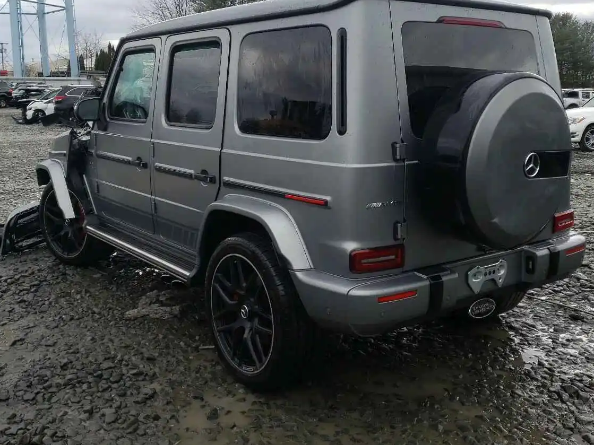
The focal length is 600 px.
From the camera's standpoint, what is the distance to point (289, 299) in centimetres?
308

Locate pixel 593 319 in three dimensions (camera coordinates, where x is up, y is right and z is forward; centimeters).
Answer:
(-70, 215, 444)

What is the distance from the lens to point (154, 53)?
4.25 m

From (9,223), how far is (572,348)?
5.05 m

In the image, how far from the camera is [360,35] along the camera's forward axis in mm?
2776

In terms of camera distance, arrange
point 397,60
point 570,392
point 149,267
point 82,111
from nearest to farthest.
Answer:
point 397,60 → point 570,392 → point 82,111 → point 149,267

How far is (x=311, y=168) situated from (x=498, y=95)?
3.07 ft

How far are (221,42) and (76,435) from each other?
7.52 feet

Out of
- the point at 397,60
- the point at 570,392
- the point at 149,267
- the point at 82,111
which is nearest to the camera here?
the point at 397,60

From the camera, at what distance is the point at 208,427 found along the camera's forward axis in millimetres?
3076

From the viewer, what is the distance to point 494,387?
136 inches

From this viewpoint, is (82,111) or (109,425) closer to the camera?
(109,425)

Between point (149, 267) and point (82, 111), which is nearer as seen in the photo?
point (82, 111)

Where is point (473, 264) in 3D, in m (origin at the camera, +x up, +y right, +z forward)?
(-0.22, 0.93, 3.19)

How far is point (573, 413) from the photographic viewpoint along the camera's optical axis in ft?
10.5

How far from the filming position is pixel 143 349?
394cm

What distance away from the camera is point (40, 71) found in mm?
68379

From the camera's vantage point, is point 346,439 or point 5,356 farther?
point 5,356

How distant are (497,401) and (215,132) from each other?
2.19 metres

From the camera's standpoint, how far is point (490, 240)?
2942 mm

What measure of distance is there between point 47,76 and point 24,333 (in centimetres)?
4666

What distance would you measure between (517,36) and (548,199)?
1022mm

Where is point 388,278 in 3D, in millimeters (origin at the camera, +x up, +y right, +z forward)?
(-268, 440, 2920)
